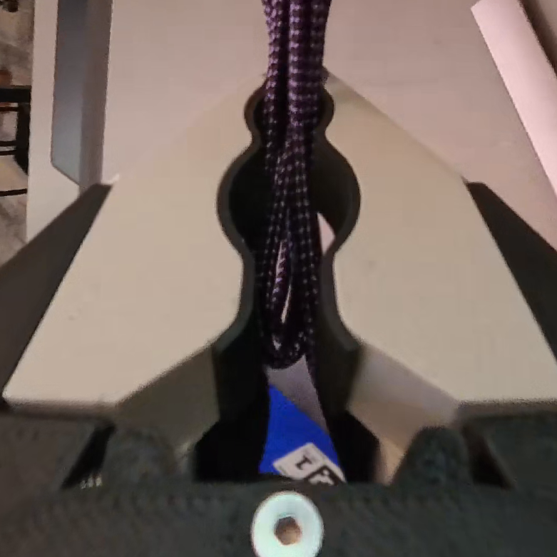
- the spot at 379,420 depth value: 7.7 cm.
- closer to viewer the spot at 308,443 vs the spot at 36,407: The spot at 36,407.
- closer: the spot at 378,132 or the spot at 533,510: The spot at 533,510.
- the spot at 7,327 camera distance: 7.6 cm.
